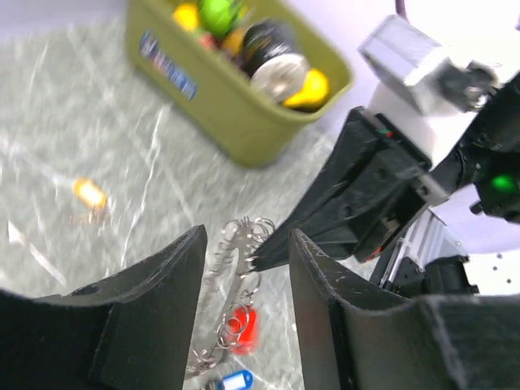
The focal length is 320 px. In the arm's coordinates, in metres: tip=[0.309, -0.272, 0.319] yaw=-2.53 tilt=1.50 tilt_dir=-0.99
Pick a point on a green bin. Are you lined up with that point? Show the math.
Green bin: pixel (249, 126)
Going straight down, the gripper lands at: (145, 344)
Error right in the image ≈ 0.072 m
Error up in the image ≈ 0.292 m
Image right, in the arm's axes = (cos(yaw), sin(yaw)) = (cos(-2.53), sin(-2.53)) = (-0.819, -0.574)
Image up, in the arm's axes = (-sin(yaw), cos(yaw)) = (0.574, -0.819)
Move = error right · image right + error up · image up = 0.072 · (-0.819, -0.574) + 0.292 · (0.574, -0.819) = (0.109, -0.280) m
New position = tip + move = (0.309, -0.272) + (0.109, -0.280) = (0.418, -0.552) m
Distance to move = √(0.109² + (-0.280)²) = 0.300 m
Lined up (within 0.02 m)? 0.300 ≥ 0.02, so no
